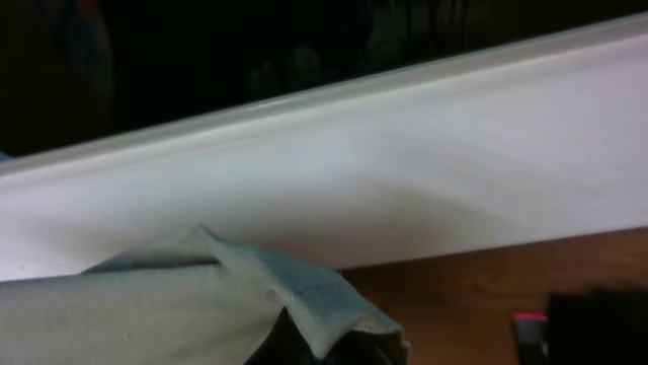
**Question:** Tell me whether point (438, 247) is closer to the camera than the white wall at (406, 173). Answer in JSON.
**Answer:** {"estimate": false}

